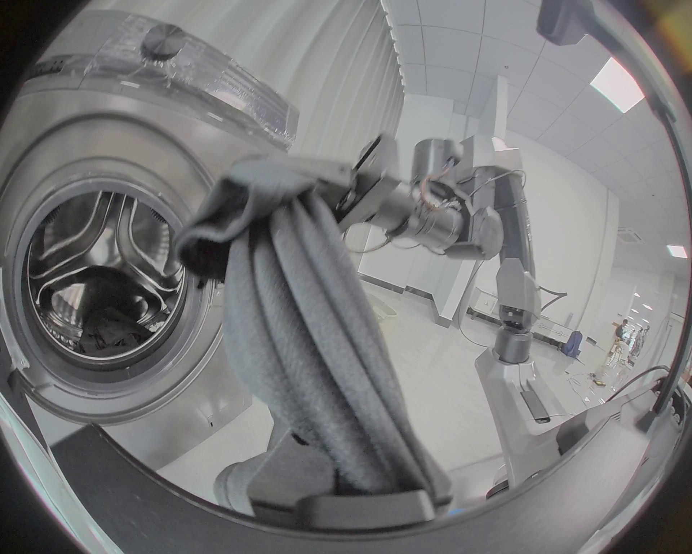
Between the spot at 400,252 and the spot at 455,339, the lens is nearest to the spot at 455,339.
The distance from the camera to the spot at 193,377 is 0.288 meters.
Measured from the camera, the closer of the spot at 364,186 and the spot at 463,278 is the spot at 364,186.
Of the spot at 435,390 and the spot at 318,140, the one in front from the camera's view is the spot at 435,390.
